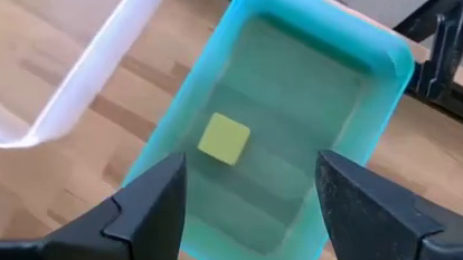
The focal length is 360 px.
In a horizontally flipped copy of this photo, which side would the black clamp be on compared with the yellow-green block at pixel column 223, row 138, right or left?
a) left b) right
a)
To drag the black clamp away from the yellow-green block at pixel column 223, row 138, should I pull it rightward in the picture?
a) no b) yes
b)
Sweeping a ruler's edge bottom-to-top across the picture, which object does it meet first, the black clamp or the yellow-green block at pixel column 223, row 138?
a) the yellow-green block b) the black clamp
a)
